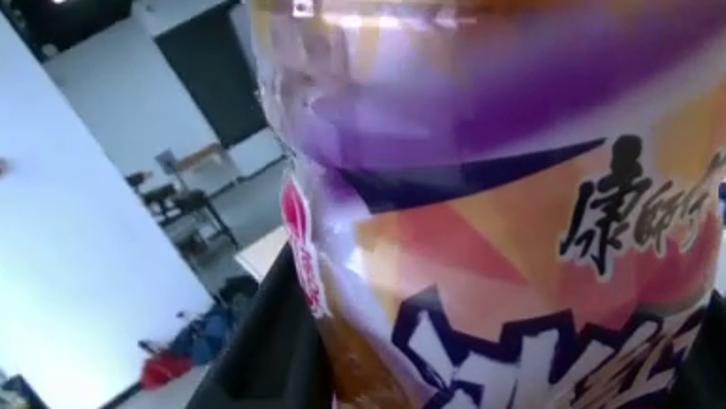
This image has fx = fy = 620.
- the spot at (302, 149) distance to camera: 7.0 cm
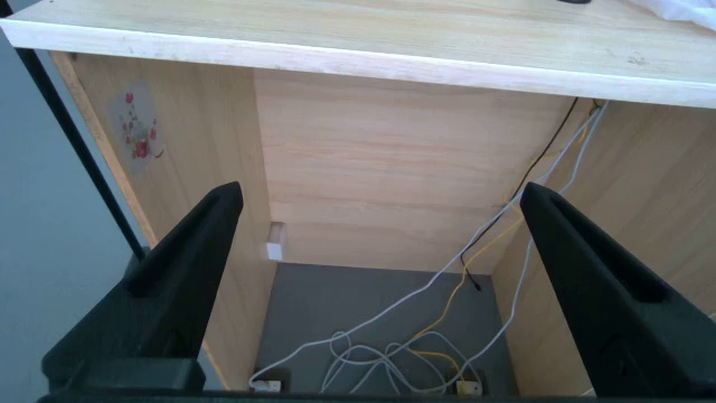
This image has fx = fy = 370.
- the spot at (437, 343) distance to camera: 108.0 cm
